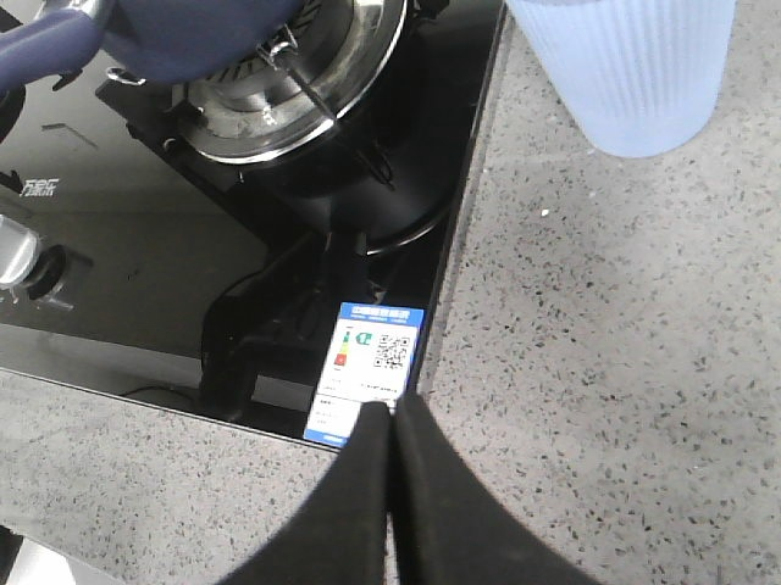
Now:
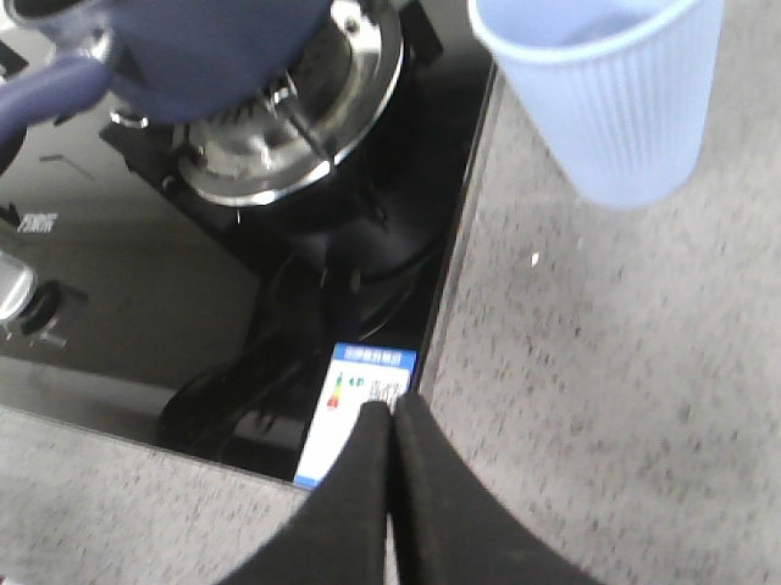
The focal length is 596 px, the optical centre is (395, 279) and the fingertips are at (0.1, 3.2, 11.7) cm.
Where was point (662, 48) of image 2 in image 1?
out of view
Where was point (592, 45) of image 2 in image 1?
out of view
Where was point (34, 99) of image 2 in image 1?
[24, 54]
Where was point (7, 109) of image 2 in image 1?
[2, 65]
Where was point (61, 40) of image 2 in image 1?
out of view
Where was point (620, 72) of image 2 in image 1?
[637, 10]
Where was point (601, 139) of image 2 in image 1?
[616, 85]
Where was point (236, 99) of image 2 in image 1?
[234, 55]
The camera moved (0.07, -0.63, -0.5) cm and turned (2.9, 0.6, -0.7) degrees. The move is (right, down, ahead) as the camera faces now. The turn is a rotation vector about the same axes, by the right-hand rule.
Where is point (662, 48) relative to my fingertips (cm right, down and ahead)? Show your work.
In image 1: out of view, so can't triangulate
Estimated depth ≈ 18.0 cm
Right of the camera = (x − centre x) × depth ÷ focal length = (662 − 395) × 18.0 ÷ 596 = 8.1 cm
Down from the camera = (y − centre y) × depth ÷ focal length = (48 − 279) × 18.0 ÷ 596 = -7.0 cm
Offset = (right, down, depth) − fingertips = (8.1, -7.0, 18.0) − (0.1, 3.2, 11.7) = (8.0, -10.2, 6.3) cm
Would closing now pinch that exact spot? no
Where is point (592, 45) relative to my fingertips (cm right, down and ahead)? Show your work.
In image 1: out of view, so can't triangulate
Estimated depth ≈ 17.8 cm
Right of the camera = (x − centre x) × depth ÷ focal length = (592 − 395) × 17.8 ÷ 596 = 5.9 cm
Down from the camera = (y − centre y) × depth ÷ focal length = (45 − 279) × 17.8 ÷ 596 = -7.0 cm
Offset = (right, down, depth) − fingertips = (5.9, -7.0, 17.8) − (0.1, 3.2, 11.7) = (5.8, -10.2, 6.1) cm
Would closing now pinch that exact spot? no
